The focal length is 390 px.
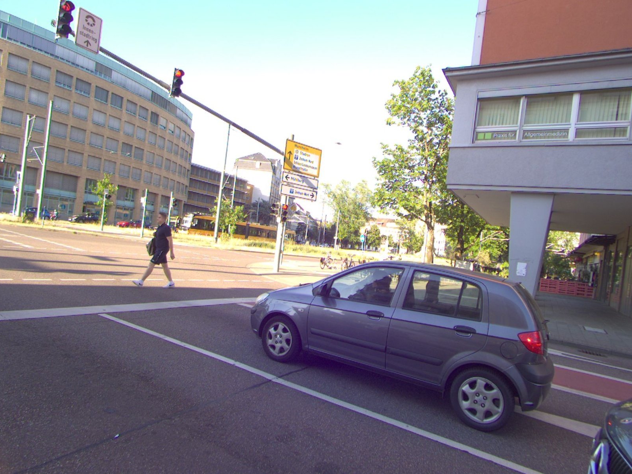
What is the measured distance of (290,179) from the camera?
709 inches

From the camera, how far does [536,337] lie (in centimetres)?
370

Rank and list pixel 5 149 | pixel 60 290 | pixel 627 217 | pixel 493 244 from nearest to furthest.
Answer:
pixel 60 290, pixel 627 217, pixel 5 149, pixel 493 244

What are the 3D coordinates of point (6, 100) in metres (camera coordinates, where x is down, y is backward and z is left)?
(-17.62, -53.30, 41.60)

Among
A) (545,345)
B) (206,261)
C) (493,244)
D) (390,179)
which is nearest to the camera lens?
(545,345)

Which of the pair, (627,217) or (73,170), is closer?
(627,217)

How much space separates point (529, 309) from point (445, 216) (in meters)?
31.3

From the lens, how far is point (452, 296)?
12.9 feet

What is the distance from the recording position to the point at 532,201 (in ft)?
42.8

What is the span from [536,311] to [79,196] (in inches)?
2748

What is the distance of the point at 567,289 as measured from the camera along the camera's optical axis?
1172 inches

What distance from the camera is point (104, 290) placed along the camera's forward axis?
7999 mm

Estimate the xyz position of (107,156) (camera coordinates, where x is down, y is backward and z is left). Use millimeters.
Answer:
(-12651, -64642, 34165)

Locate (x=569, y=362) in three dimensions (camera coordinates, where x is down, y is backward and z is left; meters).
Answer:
(2.38, -7.57, -4.99)

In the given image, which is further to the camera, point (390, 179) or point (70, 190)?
point (70, 190)

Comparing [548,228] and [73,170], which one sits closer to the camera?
[548,228]

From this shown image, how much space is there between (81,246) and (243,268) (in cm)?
695

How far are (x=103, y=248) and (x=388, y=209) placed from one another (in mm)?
16773

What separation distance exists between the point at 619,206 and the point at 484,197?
434cm

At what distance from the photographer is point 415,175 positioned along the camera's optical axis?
26.3 meters

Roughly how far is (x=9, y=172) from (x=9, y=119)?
6.95 m

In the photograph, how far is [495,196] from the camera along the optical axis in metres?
14.7

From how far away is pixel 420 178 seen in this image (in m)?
27.5
